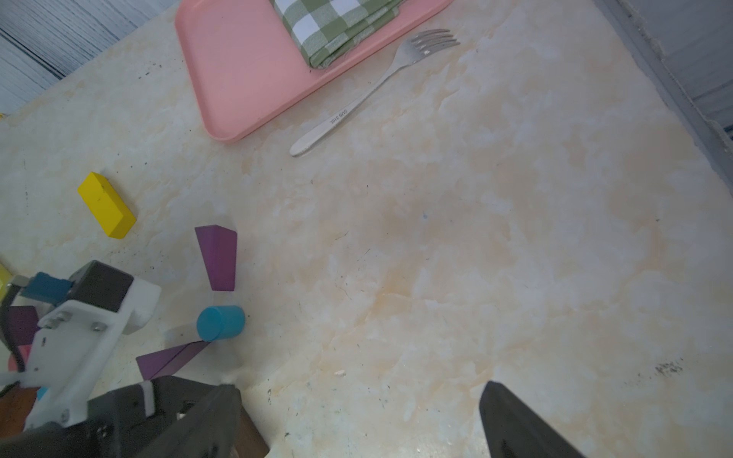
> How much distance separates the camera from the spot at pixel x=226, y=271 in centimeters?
Approximately 25 centimetres.
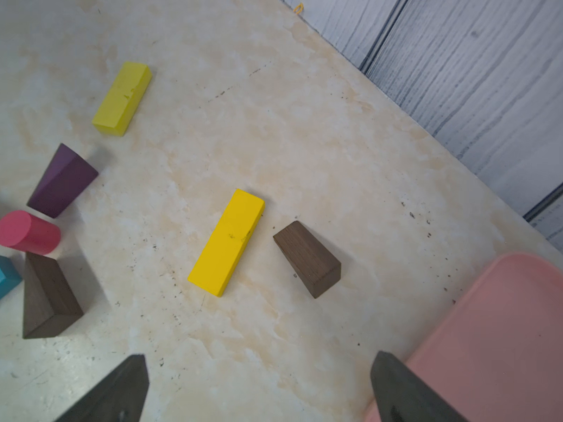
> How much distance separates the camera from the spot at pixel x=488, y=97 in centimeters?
Approximately 25 centimetres.
